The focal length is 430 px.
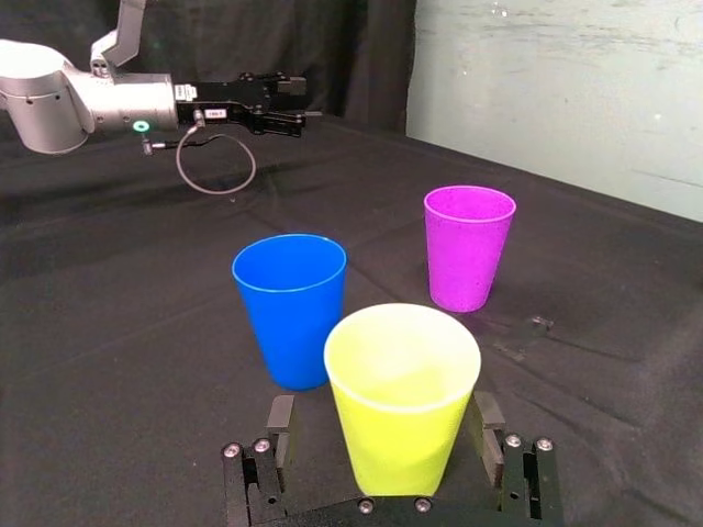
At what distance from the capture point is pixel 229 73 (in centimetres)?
85.5

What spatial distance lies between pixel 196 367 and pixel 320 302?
117 mm

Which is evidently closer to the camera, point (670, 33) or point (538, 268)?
point (538, 268)

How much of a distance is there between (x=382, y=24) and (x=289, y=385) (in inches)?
33.67

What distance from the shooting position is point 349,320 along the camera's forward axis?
195 mm

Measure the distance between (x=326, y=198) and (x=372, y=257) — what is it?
0.154 metres

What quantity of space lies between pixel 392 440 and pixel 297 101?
909mm

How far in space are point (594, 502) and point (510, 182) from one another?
42.4 cm

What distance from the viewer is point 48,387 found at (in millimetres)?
275

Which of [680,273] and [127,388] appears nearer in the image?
[127,388]

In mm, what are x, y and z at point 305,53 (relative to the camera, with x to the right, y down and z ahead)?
(-104, -453, 896)

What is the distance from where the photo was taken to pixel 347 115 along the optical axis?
101.6 centimetres

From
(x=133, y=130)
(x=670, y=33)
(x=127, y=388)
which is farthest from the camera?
(x=670, y=33)

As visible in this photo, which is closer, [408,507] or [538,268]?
[408,507]

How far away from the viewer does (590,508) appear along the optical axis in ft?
0.655

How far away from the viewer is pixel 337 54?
0.926m

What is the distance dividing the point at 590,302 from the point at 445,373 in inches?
7.81

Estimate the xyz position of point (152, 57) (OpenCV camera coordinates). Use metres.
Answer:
(-0.375, -0.392, 0.788)

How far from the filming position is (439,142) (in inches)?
41.66

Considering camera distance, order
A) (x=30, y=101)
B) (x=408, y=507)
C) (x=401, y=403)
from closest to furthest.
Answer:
(x=408, y=507) < (x=401, y=403) < (x=30, y=101)

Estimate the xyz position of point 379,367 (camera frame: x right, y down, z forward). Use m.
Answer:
(0.011, 0.046, 0.207)

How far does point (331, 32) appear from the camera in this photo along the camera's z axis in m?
0.893

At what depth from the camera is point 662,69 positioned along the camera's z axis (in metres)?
0.642
